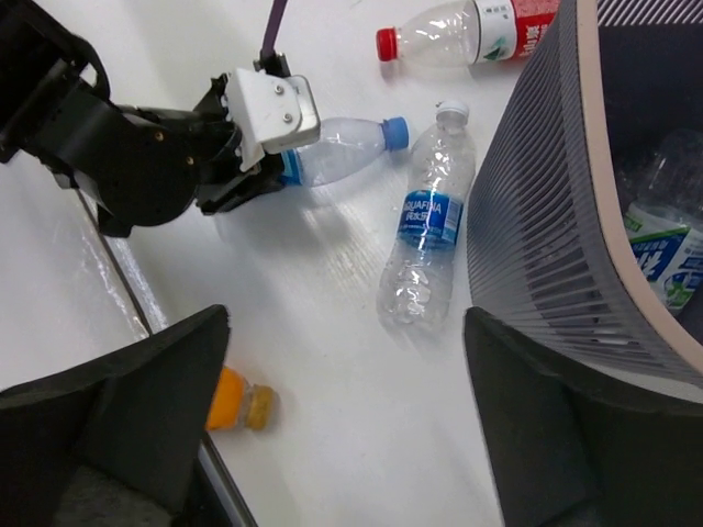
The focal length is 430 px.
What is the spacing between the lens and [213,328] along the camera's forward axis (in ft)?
0.441

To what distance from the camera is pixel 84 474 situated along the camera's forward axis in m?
0.073

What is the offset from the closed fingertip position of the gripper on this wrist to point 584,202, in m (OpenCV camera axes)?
(0.087, -0.040, 0.006)

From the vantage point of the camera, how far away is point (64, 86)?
23.8 cm

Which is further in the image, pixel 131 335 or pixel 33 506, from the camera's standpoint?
pixel 131 335

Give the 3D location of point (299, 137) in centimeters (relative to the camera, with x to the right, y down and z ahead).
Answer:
(-4.3, -8.4, 29.6)

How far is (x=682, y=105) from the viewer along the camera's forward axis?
33.6 cm

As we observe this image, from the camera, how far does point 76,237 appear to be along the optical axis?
45.8 cm

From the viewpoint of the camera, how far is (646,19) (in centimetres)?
26.7

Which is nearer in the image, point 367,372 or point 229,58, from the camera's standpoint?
point 367,372

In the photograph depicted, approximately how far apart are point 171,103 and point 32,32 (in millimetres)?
272

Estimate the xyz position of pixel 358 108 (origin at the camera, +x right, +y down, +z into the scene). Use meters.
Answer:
(-0.003, -0.170, 0.482)

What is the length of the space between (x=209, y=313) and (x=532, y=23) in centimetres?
44.8

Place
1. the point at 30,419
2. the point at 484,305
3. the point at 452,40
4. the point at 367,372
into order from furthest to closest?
the point at 452,40 → the point at 367,372 → the point at 484,305 → the point at 30,419

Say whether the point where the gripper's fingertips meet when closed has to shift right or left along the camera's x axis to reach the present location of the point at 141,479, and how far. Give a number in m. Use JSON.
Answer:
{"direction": "left", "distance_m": 0.041}

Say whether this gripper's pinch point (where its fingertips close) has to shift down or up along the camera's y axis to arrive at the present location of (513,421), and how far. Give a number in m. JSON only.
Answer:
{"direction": "down", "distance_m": 0.019}

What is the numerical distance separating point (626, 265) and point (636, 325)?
0.023 m

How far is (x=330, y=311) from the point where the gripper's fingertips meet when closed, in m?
0.295

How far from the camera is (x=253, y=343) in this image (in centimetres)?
43.6

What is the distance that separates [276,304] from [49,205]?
0.901 feet

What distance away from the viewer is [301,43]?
1.635ft

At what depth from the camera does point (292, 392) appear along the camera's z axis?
42.7cm

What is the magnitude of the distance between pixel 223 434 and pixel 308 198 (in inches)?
9.98

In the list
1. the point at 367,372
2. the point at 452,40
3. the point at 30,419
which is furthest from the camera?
the point at 452,40

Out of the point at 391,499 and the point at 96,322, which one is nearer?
the point at 391,499

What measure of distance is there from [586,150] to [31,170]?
1.815ft

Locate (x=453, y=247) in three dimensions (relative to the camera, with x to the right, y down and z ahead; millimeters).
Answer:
(87, -12, 408)
